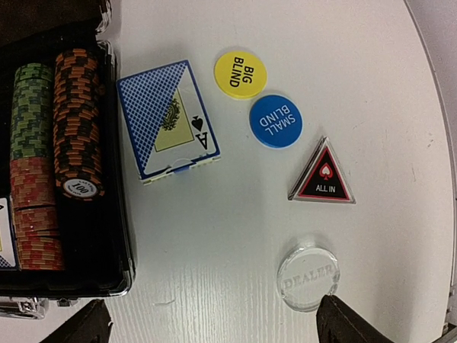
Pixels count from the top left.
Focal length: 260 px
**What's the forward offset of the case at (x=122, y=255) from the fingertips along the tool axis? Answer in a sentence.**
The along-axis distance from the fingertips to the case at (x=122, y=255) works out to 7.6 cm.

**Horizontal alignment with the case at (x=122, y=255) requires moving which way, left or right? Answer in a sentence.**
Relative to the gripper, the case at (x=122, y=255) is on the left.

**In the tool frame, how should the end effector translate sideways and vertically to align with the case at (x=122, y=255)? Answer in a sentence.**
The alignment correction needed for the case at (x=122, y=255) in the gripper's own frame is 6.5 cm to the left and 3.8 cm down.

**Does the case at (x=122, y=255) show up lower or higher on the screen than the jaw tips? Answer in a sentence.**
The case at (x=122, y=255) is higher in the camera image.

